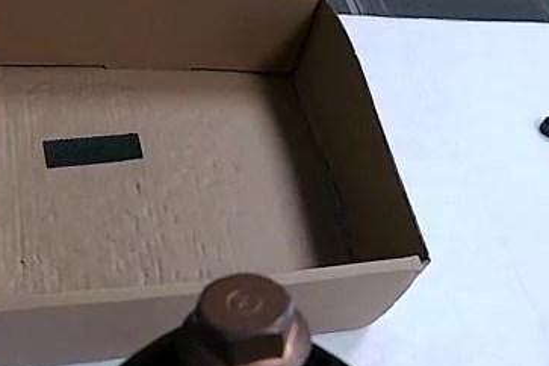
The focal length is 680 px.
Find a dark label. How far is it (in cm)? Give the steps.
Position in the image: (93, 150)
Edge pixels: (45, 154), (141, 146)
Size in the image = sqrt((141 - 45)^2 + (154 - 146)^2) = 96 px
Real size: about 5.0 cm
Depth = focal length * real size / size in the image = 680 * 5.0 / 96 = 35.4 cm
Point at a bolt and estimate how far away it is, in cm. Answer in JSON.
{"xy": [248, 316], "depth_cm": 11.3}
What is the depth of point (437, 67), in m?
0.477
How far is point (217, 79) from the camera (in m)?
0.411
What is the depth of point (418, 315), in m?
0.360
